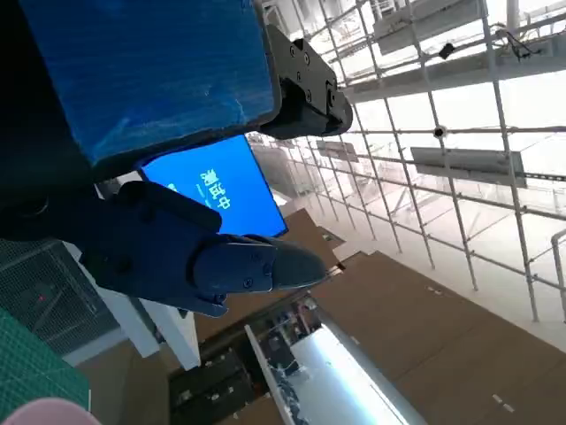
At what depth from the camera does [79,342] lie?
1164 millimetres

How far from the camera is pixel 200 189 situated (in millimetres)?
1099

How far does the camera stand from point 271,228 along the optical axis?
117.5 cm

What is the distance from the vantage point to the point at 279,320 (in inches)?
109.38

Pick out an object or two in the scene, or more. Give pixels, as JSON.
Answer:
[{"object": "bowl", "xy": [49, 412]}]

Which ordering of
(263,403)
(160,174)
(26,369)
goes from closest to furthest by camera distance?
(26,369) → (160,174) → (263,403)

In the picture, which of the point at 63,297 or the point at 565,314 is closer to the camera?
the point at 63,297

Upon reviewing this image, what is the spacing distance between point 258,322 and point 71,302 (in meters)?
1.742

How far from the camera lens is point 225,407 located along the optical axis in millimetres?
2163

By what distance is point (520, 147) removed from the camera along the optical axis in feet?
8.539

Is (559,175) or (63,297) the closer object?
(63,297)

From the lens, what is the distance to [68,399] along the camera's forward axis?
17.75 inches

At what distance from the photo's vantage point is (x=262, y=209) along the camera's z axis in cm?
116.6

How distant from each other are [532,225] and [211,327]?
2.660m

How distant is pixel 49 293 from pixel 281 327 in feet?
6.243

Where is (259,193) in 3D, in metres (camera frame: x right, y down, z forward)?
(-0.074, -0.071, 1.165)

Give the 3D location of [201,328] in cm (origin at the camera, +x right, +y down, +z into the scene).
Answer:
(-60.0, 84.9, 257.6)

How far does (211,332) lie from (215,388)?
0.397 metres
